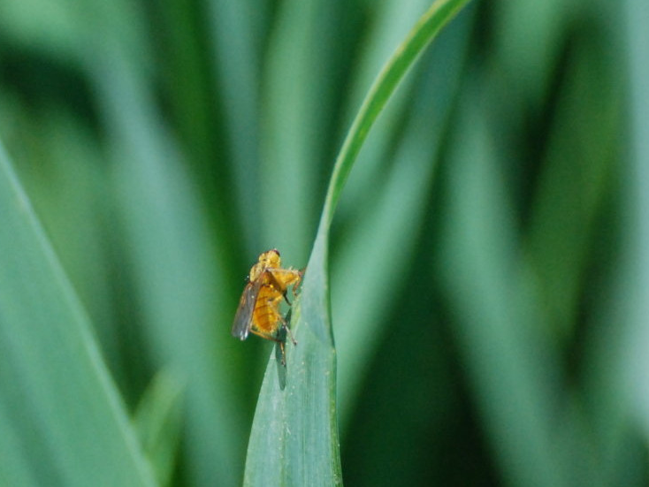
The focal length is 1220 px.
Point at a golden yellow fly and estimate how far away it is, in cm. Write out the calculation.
Pixel: (267, 302)
Endpoints: (271, 251), (282, 367)
Size in the image = sqrt((282 - 271)^2 + (367 - 251)^2) = 117 px
True size ≈ 1.0 cm
Depth = focal length * true size / size in the image = 1220 * 1.0 / 117 = 10.4 cm
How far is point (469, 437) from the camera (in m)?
0.15
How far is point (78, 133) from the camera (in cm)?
13.9
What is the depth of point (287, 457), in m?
0.07
